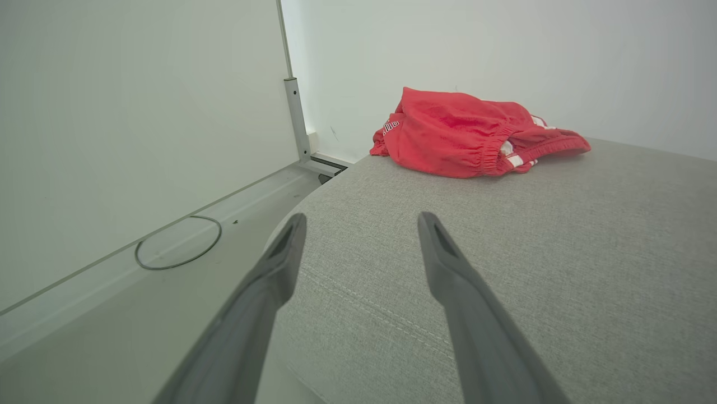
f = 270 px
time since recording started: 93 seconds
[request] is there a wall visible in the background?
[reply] yes, there is
[request] What depth would a depth sensor at the camera report for the surface at (563, 354)? I need it in millimeters.
[reply] 193
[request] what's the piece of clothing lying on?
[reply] it's lying on the grey fabric surface, which looks like a couch or cushion.
[request] How far are the surface at (563, 354) and the pale side panel at (123, 123) from each other? I need it in millimeters.
[reply] 900
[request] What's the depth of the pale side panel at (123, 123) in this frame? I need it in millimeters.
[reply] 631
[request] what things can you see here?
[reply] a crumpled red garment, a grey fabric surface, pale walls or panels, a thin dark loop of cable, a metal bracket and two gripper fingers.
[request] I want to know how far the surface at (410, 186) is from the surface at (330, 167). I need it in millimeters.
[reply] 830
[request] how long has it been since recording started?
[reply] 93 seconds
